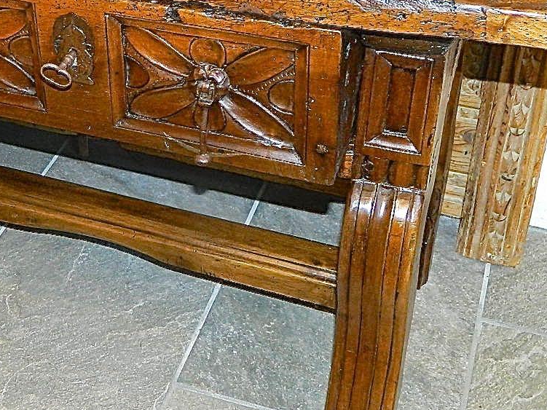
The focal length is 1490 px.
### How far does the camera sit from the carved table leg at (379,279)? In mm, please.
About 1733 mm.

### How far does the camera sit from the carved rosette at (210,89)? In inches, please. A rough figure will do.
Its depth is about 64 in.

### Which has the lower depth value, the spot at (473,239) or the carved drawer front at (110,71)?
The carved drawer front at (110,71) is in front.

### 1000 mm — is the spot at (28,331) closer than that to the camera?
no

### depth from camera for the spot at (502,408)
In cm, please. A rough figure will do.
The spot at (502,408) sits about 221 cm away.

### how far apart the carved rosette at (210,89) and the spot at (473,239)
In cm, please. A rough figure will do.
I get 101 cm.

